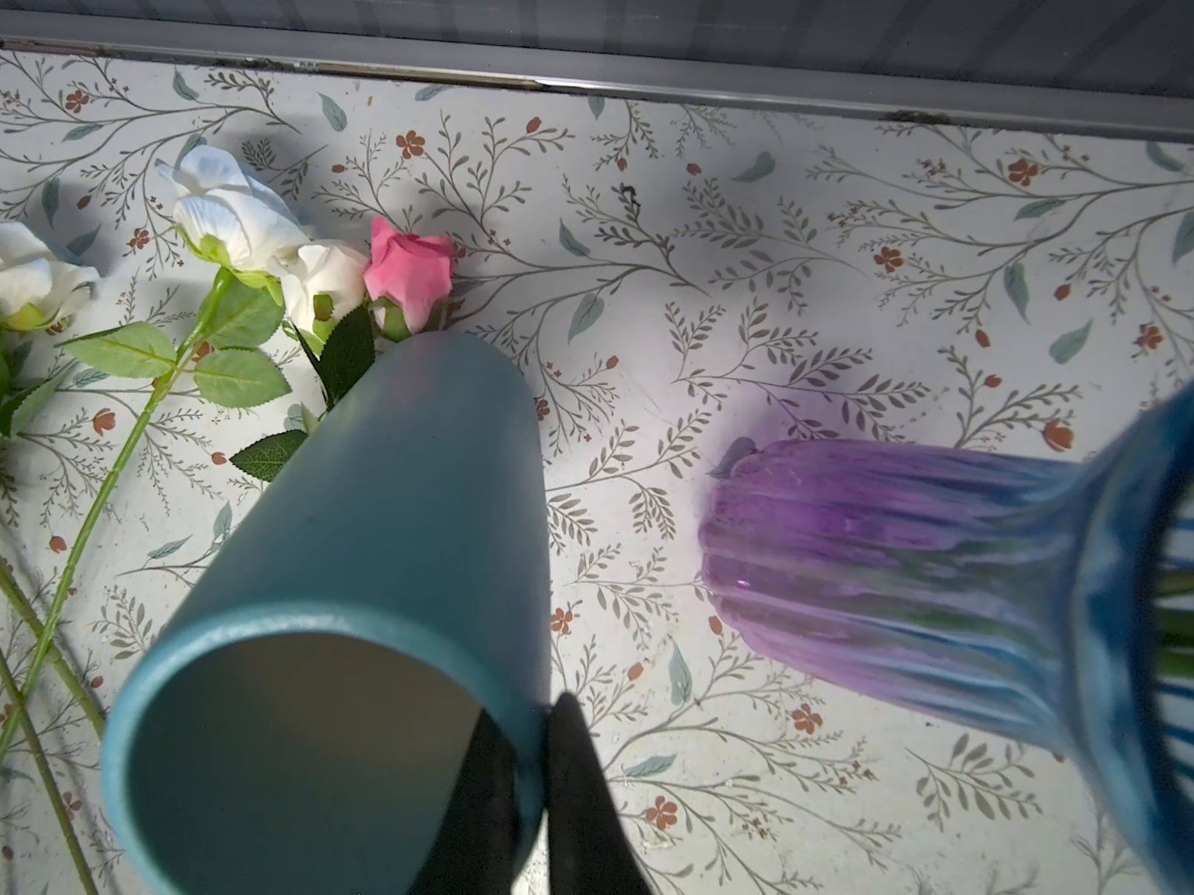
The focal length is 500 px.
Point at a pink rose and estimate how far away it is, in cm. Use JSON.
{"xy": [412, 262], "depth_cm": 26.8}
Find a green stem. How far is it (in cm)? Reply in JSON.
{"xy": [223, 277], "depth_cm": 29.7}
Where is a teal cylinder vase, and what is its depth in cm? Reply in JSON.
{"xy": [362, 620], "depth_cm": 7.3}
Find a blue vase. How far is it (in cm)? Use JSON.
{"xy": [1123, 564], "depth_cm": 7.0}
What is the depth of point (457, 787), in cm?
7.0
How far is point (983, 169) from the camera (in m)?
0.297
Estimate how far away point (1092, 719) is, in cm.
7.2
